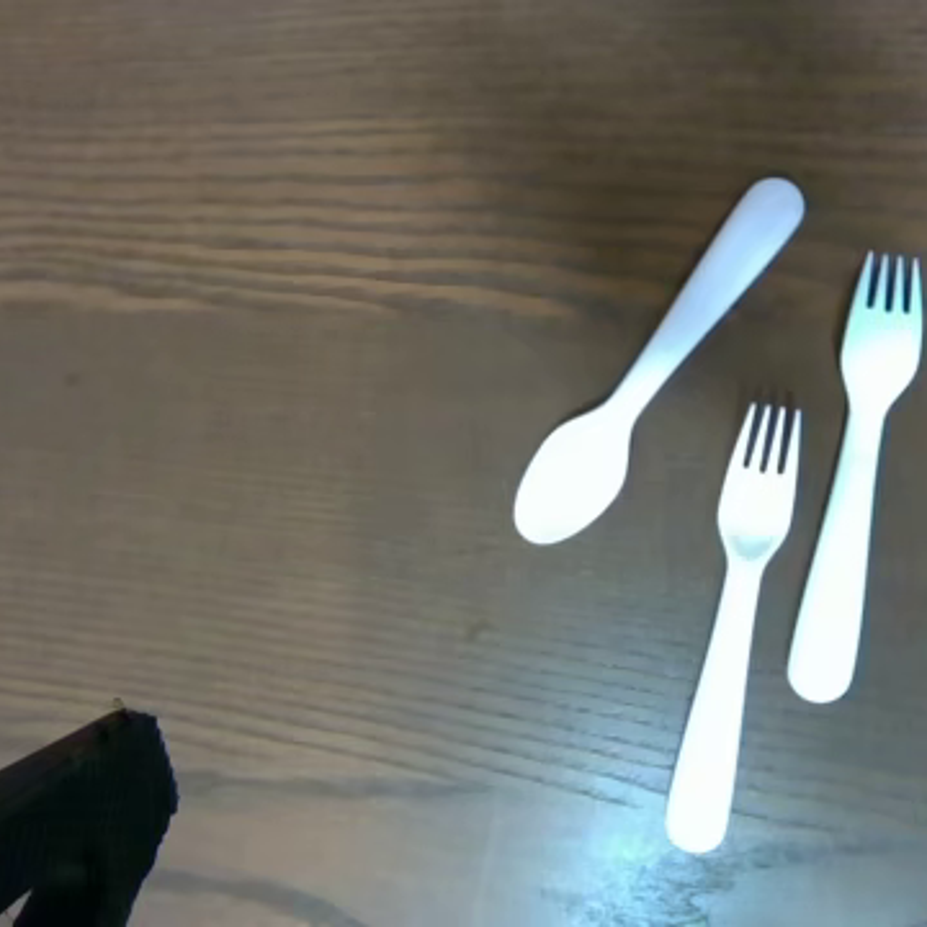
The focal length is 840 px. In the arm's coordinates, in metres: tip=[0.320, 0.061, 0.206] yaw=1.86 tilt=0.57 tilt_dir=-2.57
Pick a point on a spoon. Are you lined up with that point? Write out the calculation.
Spoon: at (578, 467)
Going straight down, the gripper lands at: (646, 607)
Offset right in the picture ≈ -0.025 m
Offset up in the picture ≈ 0.051 m
Picture right, in the arm's axes = (cos(yaw), sin(yaw)) = (cos(1.86), sin(1.86)) = (-0.285, 0.958)
Picture up, in the arm's axes = (-sin(yaw), cos(yaw)) = (-0.958, -0.285)
Move = offset right · picture right + offset up · picture up = -0.025 · (-0.285, 0.958) + 0.051 · (-0.958, -0.285) = (-0.042, -0.038) m
Target = tip + move = (0.320, 0.061) + (-0.042, -0.038) = (0.278, 0.023) m
Distance to move = √((-0.042)² + (-0.038)²) = 0.057 m
Lined up (within 0.02 m)? 0.057 ≥ 0.02, so no
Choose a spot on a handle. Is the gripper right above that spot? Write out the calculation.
Handle: at (704, 773)
Going straight down, the gripper lands at: (646, 607)
Offset right in the picture ≈ 0.020 m
Offset up in the picture ≈ -0.059 m
Picture right, in the arm's axes = (cos(yaw), sin(yaw)) = (cos(1.86), sin(1.86)) = (-0.285, 0.958)
Picture up, in the arm's axes = (-sin(yaw), cos(yaw)) = (-0.958, -0.285)
Move = offset right · picture right + offset up · picture up = 0.020 · (-0.285, 0.958) + (-0.059) · (-0.958, -0.285) = (0.051, 0.036) m
Target = tip + move = (0.320, 0.061) + (0.051, 0.036) = (0.371, 0.097) m
Distance to move = √(0.051² + 0.036²) = 0.062 m
Lined up (within 0.02 m)? 0.062 ≥ 0.02, so no
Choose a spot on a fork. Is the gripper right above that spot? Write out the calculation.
Fork: at (760, 477)
Going straight down, the gripper lands at: (646, 607)
Offset right in the picture ≈ 0.041 m
Offset up in the picture ≈ 0.047 m
Picture right, in the arm's axes = (cos(yaw), sin(yaw)) = (cos(1.86), sin(1.86)) = (-0.285, 0.958)
Picture up, in the arm's axes = (-sin(yaw), cos(yaw)) = (-0.958, -0.285)
Move = offset right · picture right + offset up · picture up = 0.041 · (-0.285, 0.958) + 0.047 · (-0.958, -0.285) = (-0.057, 0.026) m
Target = tip + move = (0.320, 0.061) + (-0.057, 0.026) = (0.263, 0.087) m
Distance to move = √((-0.057)² + 0.026²) = 0.063 m
Lined up (within 0.02 m)? 0.063 ≥ 0.02, so no
